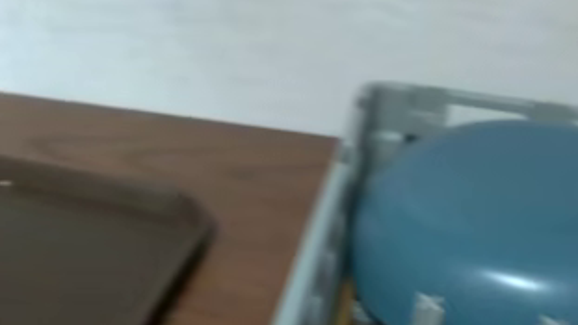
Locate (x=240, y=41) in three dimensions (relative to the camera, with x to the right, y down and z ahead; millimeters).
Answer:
(-48, -122, 613)

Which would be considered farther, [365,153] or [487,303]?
[365,153]

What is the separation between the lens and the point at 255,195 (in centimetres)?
51.2

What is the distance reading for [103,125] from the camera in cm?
62.3

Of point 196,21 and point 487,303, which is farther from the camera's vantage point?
point 196,21

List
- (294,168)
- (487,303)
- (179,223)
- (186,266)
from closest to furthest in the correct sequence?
(487,303)
(186,266)
(179,223)
(294,168)

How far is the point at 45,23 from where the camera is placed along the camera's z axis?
64.4 centimetres

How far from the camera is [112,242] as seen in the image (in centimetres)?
43.4

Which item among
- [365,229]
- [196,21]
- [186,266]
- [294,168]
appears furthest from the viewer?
[196,21]

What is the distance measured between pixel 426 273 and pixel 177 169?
310mm

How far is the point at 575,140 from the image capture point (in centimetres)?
34.2

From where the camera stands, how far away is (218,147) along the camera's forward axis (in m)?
0.595

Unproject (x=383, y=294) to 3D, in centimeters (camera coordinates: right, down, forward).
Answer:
(4.9, 6.9, 31.1)

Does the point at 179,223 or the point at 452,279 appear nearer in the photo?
the point at 452,279

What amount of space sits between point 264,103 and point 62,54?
0.743ft

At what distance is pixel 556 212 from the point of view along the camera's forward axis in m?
0.290

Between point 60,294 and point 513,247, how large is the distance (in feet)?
0.888

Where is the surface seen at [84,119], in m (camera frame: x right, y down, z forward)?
(-0.213, -0.044, 0.635)

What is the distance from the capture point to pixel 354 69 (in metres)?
0.603

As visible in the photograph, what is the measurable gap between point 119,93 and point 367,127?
31.4cm

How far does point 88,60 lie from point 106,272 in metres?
0.325

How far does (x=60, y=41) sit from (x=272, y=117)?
24.1cm

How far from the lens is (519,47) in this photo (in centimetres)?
56.5
